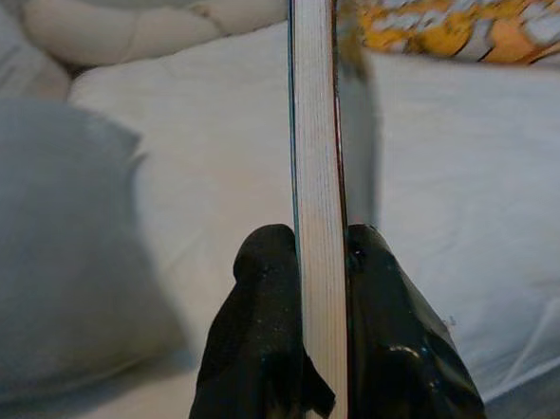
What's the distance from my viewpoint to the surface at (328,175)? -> approximately 3.0 in
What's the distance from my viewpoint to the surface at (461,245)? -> approximately 15.5 in
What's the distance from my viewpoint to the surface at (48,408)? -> approximately 11.5 in
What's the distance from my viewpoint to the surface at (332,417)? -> approximately 2.6 in
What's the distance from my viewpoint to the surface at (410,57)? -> approximately 32.5 in
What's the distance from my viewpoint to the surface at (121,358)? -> approximately 10.8 in
